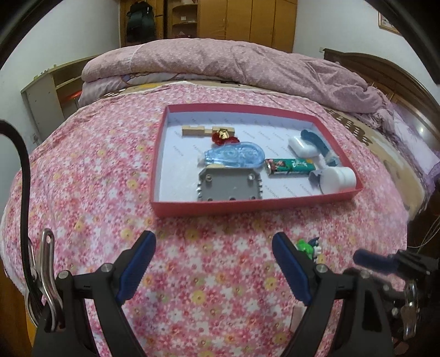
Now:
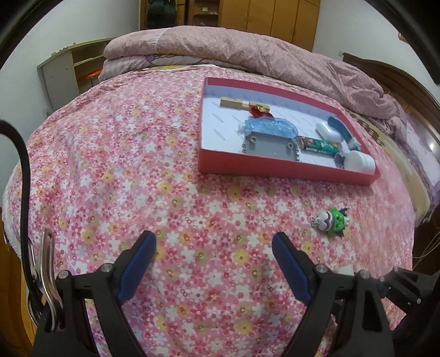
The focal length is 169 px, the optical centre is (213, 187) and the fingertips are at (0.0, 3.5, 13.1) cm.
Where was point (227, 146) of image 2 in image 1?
[184, 186]
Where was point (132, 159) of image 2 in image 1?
[99, 205]
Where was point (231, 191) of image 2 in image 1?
[188, 234]
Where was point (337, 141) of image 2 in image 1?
[312, 155]
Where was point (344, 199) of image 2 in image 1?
[318, 223]
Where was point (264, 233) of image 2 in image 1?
[221, 274]
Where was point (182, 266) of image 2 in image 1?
[147, 305]
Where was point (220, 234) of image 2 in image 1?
[177, 277]
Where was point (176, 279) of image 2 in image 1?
[144, 316]
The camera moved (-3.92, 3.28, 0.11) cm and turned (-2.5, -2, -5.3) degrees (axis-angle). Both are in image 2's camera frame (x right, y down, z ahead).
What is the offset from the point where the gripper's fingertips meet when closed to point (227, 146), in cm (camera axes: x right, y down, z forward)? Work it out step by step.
Match in image 1: (184, 186)
Lens distortion: small
With the camera's turn undone = (184, 186) rotated by (2.5, 2, 5.3) degrees = (191, 176)
Parallax in x = 191 - 227 = -36 px
Pixels from centre = 191 - 213 = -22 px
Depth = (focal length × move right - pixels from centre × move ahead) / parallax = (169 × (-3.92) - (-22) × 0.11) / (-36) = (-662.48 - (-2.42)) / (-36) = -660.06 / (-36) = 18.3 cm
Right of the camera ≈ 1.6 cm
Down from the camera ≈ -4.6 cm
From the fingertips = (right, down, depth) - fingertips = (1.6, -4.6, 18.3) - (0.0, 3.5, 13.1) = (1.6, -8.1, 5.2) cm
Between the fingers? no
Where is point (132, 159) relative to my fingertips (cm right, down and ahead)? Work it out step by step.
Match in image 1: (99, 205)
Lens distortion: too large to triangulate
Depth ≈ 16.5 cm
Right of the camera ≈ -8.7 cm
Down from the camera ≈ -3.1 cm
From the fingertips = (right, down, depth) - fingertips = (-8.7, -3.1, 16.5) - (0.0, 3.5, 13.1) = (-8.7, -6.6, 3.4) cm
Between the fingers? no
